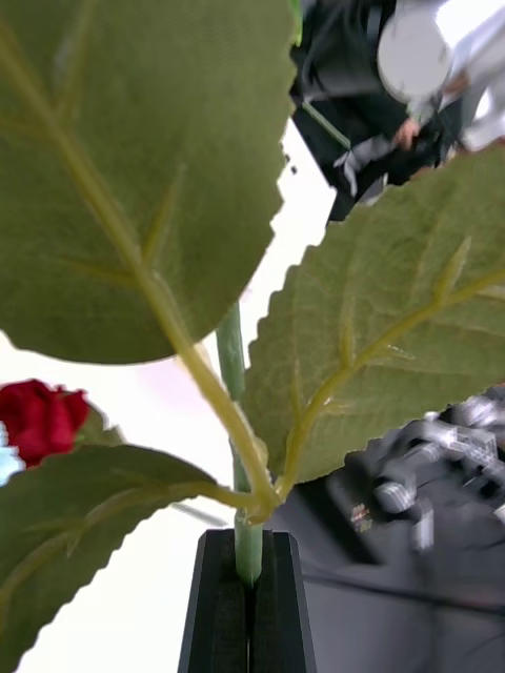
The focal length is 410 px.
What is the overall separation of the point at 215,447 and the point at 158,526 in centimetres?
12.6

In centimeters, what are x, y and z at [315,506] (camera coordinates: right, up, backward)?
(29.5, -77.7, -188.2)

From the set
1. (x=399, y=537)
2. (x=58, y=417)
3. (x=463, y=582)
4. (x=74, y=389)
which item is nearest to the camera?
(x=58, y=417)

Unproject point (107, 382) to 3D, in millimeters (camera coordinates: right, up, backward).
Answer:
(-153, -49, -443)

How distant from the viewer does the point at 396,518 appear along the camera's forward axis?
7.531 feet

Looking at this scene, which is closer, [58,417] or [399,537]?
[58,417]

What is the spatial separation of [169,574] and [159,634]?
54 mm

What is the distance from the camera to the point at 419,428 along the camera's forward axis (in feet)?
5.877

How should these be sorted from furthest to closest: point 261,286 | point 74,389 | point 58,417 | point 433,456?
point 433,456 → point 261,286 → point 74,389 → point 58,417

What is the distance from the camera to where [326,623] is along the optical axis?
5.847 feet

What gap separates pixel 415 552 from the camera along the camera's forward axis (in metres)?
2.619

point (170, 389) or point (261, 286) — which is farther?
point (261, 286)

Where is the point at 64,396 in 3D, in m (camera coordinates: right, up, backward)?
(-0.160, -0.052, -0.353)

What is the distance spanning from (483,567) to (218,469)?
3.393 meters

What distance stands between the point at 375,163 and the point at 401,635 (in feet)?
7.794

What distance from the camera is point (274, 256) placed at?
708 millimetres

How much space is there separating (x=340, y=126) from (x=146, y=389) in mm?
1383

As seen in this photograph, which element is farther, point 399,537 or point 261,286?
point 399,537

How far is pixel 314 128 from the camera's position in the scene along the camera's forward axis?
1496mm

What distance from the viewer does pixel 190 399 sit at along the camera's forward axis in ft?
1.746

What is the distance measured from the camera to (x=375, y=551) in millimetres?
2093

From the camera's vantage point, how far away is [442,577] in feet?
9.385

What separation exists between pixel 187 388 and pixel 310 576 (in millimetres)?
1606
